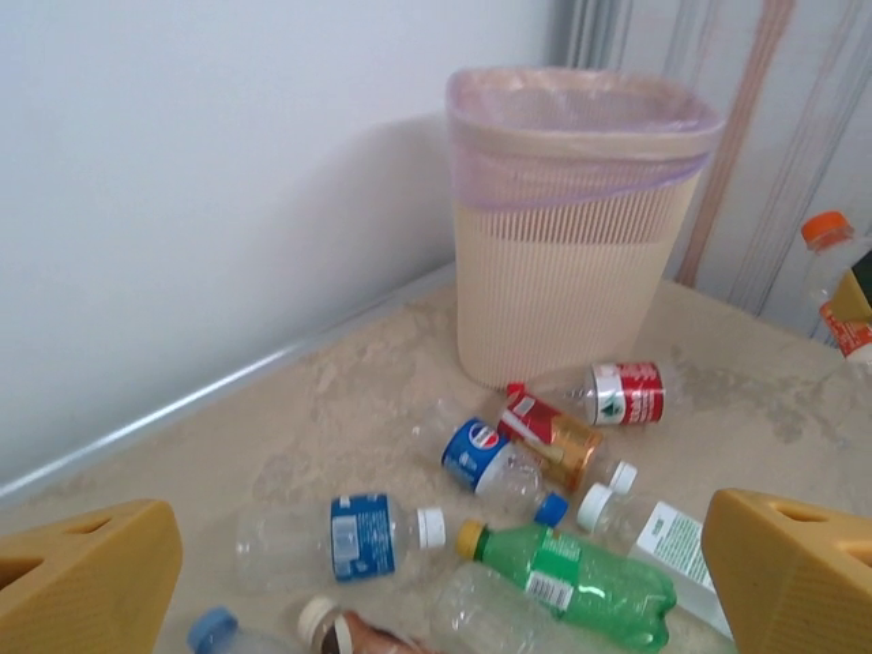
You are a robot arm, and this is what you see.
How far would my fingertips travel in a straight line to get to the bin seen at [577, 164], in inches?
~15.1 inches
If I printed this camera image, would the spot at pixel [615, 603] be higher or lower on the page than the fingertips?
lower
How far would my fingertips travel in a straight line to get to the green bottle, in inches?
~13.3 inches
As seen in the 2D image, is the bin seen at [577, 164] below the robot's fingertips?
no
